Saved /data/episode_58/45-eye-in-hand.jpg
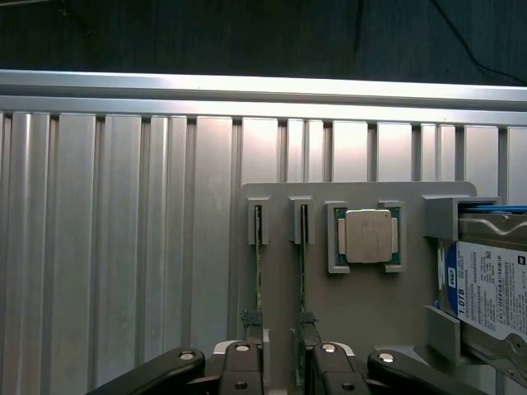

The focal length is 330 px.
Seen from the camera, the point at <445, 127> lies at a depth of 28.9cm.
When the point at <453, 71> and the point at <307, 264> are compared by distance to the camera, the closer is the point at <307, 264>.
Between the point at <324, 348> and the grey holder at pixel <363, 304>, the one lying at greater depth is the grey holder at pixel <363, 304>.
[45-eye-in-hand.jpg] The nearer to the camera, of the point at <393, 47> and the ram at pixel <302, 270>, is the ram at pixel <302, 270>.
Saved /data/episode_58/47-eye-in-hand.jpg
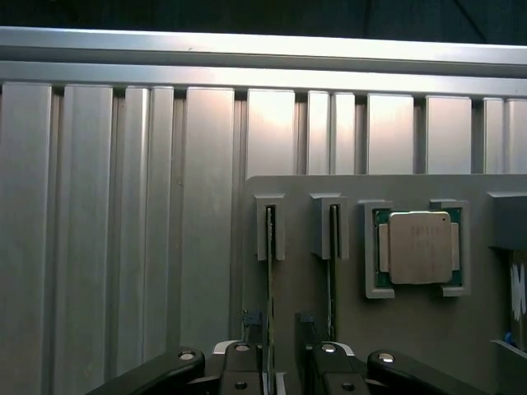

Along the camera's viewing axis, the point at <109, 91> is 21.0cm out.
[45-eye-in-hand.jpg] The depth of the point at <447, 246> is 25.6cm.
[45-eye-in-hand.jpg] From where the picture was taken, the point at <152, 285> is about 27.7cm away.
